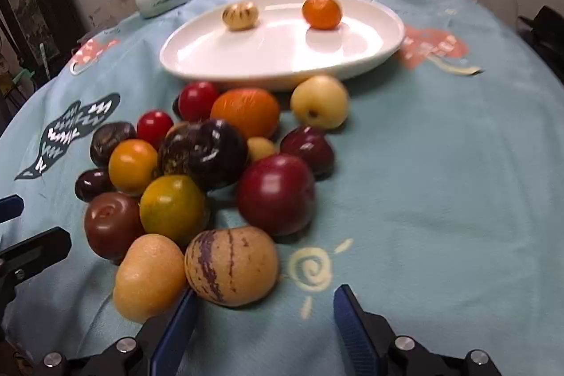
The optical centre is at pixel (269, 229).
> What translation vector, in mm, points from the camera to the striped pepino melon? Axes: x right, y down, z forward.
(-13, 17, 102)
